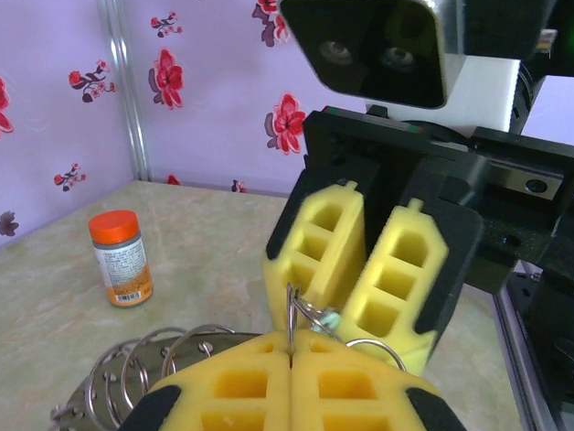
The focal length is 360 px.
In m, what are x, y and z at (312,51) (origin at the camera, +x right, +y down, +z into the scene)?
(0.007, -0.046, 0.101)

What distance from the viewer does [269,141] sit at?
74.7 cm

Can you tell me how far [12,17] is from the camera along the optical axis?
0.558m

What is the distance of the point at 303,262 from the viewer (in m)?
0.120

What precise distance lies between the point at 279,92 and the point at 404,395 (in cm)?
69.3

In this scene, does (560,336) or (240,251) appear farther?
(240,251)

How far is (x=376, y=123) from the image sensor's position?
13.4 centimetres

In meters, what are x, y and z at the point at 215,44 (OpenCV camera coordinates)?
(-0.140, -0.334, 0.697)

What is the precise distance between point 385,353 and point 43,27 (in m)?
0.760

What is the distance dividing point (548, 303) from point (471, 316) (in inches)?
3.18

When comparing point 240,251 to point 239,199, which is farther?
point 239,199

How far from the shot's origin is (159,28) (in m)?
0.718

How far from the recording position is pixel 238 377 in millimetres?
72

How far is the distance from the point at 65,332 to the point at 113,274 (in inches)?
3.17

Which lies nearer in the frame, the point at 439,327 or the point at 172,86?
the point at 439,327

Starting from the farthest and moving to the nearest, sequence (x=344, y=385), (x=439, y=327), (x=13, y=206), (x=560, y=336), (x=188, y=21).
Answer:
(x=188, y=21) → (x=13, y=206) → (x=560, y=336) → (x=439, y=327) → (x=344, y=385)

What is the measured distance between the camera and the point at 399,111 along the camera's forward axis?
0.141 meters

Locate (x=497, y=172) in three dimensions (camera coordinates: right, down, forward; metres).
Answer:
(0.071, -0.014, 0.120)

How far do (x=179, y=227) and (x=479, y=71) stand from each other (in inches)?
22.47

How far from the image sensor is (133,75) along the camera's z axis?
2.550ft

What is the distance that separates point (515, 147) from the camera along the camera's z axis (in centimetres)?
11.6

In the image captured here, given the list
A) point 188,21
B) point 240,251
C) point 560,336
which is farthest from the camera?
point 188,21

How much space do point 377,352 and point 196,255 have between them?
18.30 inches
